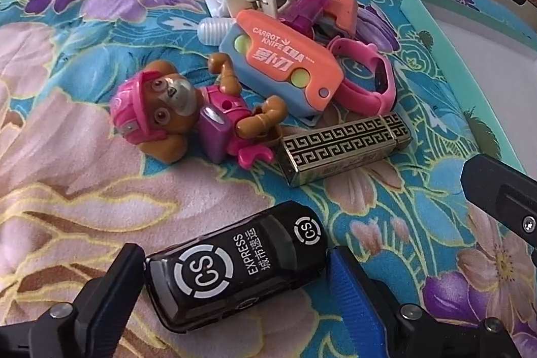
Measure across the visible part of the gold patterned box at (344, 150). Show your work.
Real span ~ 2.3 cm
Edge pixels: (337, 125), (350, 168)
Apparent span = sqrt((350 - 337)**2 + (168 - 125)**2) = 45 px
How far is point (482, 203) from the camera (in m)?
0.09
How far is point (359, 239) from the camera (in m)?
0.13
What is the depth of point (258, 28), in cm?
15.8
